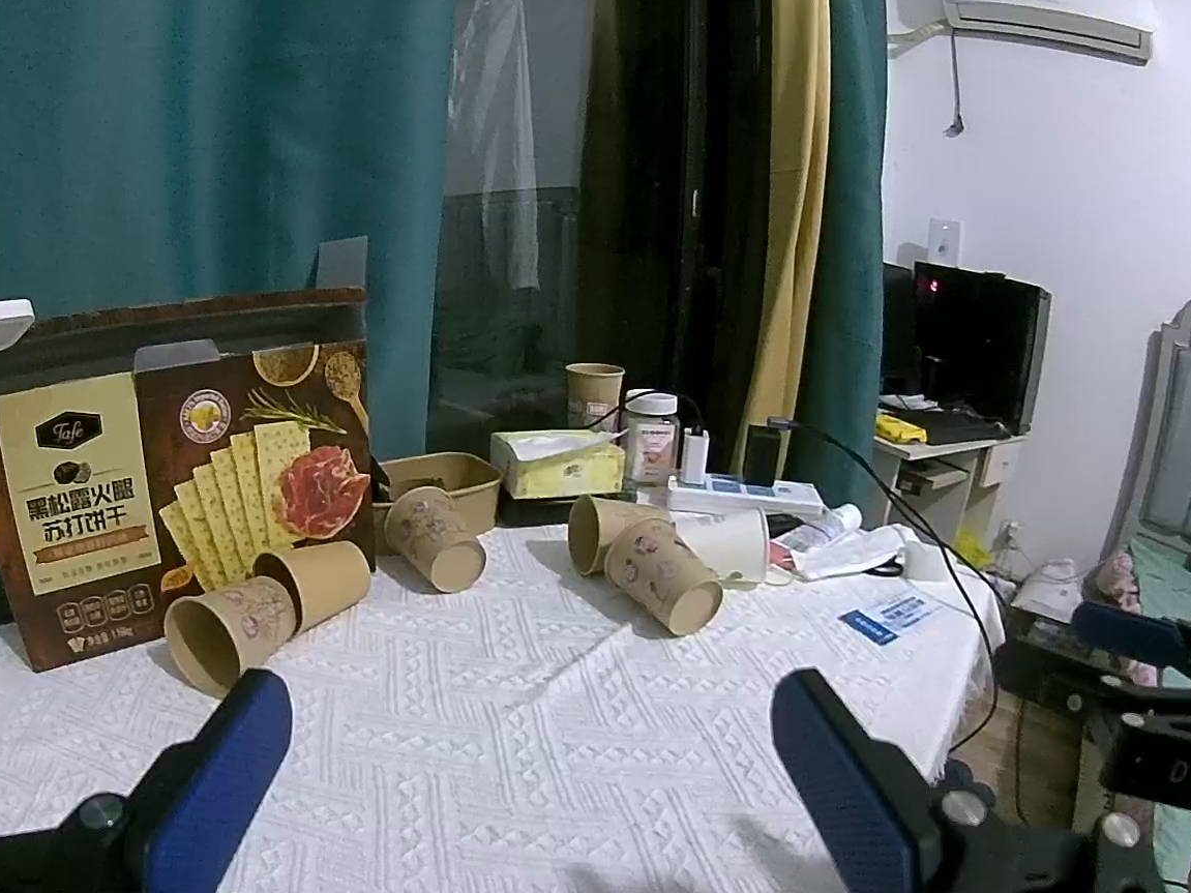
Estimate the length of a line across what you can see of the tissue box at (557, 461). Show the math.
Actual size ≈ 7.7 cm
Opposite edges: (556, 430), (559, 500)
Size in pixels = √((559 - 556)² + (500 - 430)²) = 70 px
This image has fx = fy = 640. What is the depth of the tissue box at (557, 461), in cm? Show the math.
Distance from the camera = focal length × actual size / size in pixels = 640 × 7.7 / 70 = 70.4 cm
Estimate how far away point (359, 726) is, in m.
0.390
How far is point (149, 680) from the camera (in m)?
0.403
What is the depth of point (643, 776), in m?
0.360
